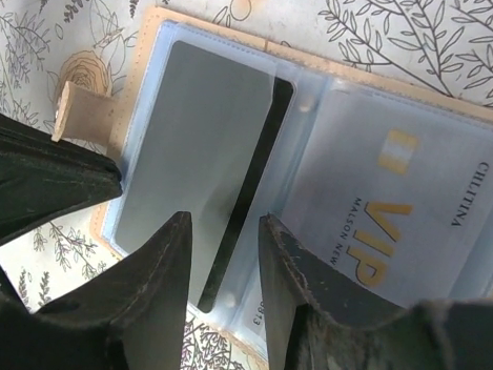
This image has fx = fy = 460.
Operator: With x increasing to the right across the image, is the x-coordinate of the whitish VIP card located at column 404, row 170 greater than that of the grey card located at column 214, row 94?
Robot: yes
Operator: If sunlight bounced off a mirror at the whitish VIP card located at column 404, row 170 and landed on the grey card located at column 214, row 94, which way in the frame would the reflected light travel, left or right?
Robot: left
